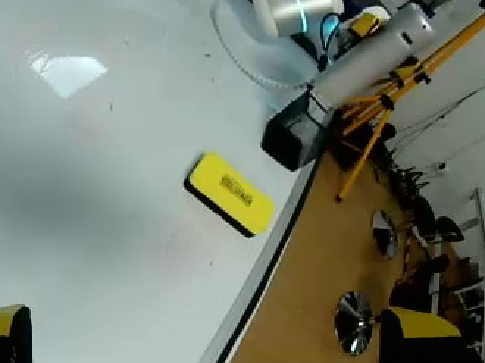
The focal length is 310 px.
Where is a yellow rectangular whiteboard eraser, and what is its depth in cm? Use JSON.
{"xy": [232, 197], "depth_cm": 35.9}
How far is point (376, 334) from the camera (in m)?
1.521
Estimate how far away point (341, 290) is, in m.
1.527
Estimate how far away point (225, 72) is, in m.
0.500
